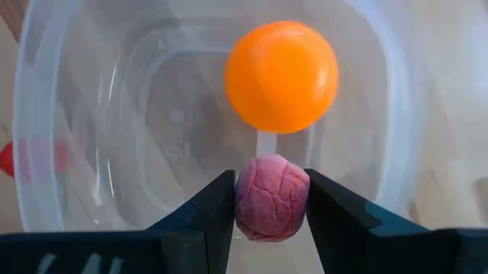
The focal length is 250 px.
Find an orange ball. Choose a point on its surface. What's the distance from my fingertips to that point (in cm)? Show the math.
Where the fingertips would meet: at (272, 181), depth ≈ 10.9 cm
Orange ball: at (281, 74), depth ≈ 10.2 cm
Forward = object depth − fingertip depth = 10.2 − 10.9 = -0.7 cm
Right of the fingertips ≈ 0.3 cm
Down from the fingertips ≈ -4.5 cm
Distance = √(forward² + right² + down²) = √((-0.7)² + 0.3² + (-4.5)²) = 4.6 cm
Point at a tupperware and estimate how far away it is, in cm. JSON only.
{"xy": [69, 114], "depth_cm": 14.6}
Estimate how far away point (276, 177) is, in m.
0.090
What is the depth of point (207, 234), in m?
0.060
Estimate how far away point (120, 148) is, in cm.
15.1
